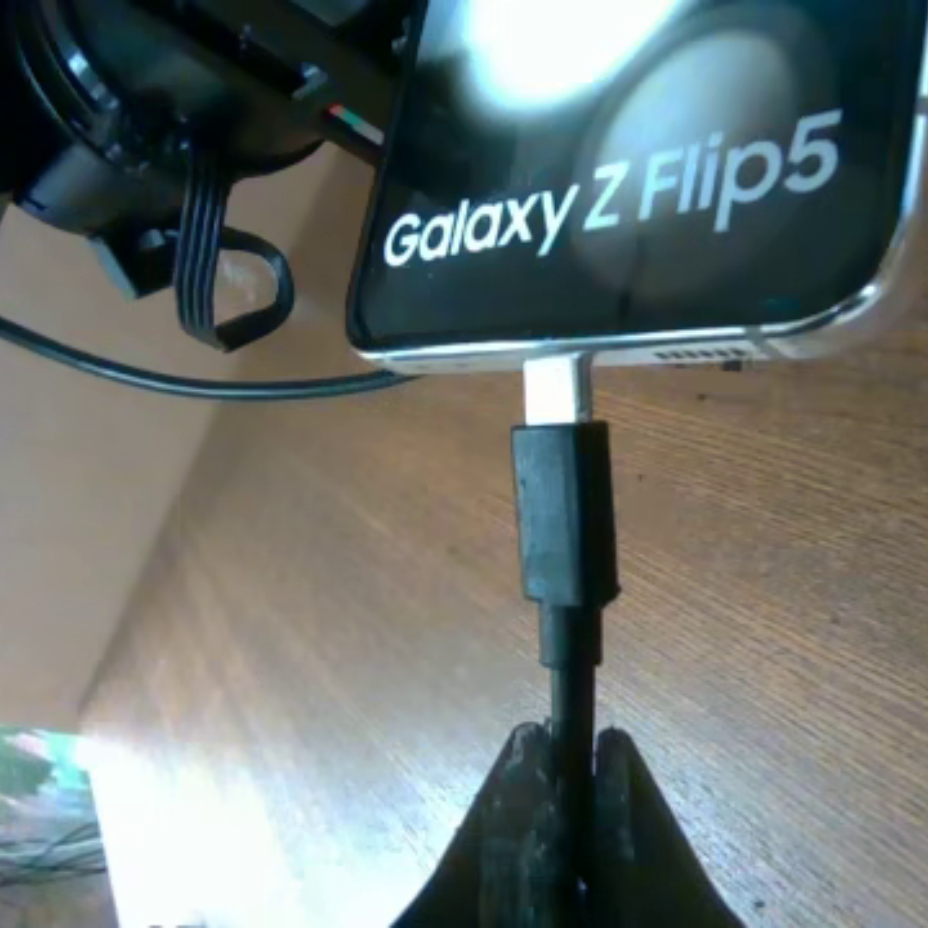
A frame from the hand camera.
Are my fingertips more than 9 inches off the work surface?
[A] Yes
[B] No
[B]
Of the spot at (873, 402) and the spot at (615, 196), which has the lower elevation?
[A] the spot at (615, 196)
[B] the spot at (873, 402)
[B]
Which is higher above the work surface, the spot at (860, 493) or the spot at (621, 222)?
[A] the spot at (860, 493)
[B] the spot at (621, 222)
[B]
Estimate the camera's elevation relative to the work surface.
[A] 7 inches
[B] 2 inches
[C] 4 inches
[A]
